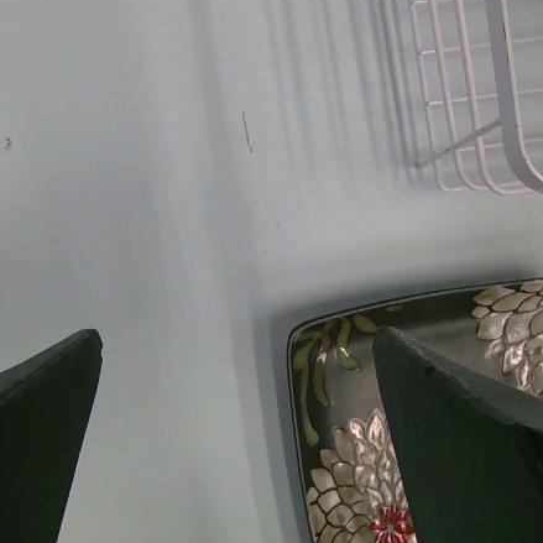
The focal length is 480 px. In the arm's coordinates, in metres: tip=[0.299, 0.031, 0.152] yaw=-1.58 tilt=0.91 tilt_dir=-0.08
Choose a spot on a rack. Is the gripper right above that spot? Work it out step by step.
Rack: pixel (525, 66)
Spot straight below the gripper: (218, 318)
Gap right in the picture ≈ 0.201 m
Gap up in the picture ≈ 0.162 m
Picture right, in the arm's axes = (cos(yaw), sin(yaw)) = (cos(-1.58), sin(-1.58)) = (-0.009, -1.000)
Picture up, in the arm's axes = (-sin(yaw), cos(yaw)) = (1.000, -0.009)
Move = gap right · picture right + gap up · picture up = 0.201 · (-0.009, -1.000) + 0.162 · (1.000, -0.009) = (0.160, -0.202) m
Goal = tip + move = (0.299, 0.031) + (0.160, -0.202) = (0.459, -0.171) m
Distance to move = √(0.160² + (-0.202)²) = 0.258 m
Lined up (within 0.02 m)? 0.258 ≥ 0.02, so no
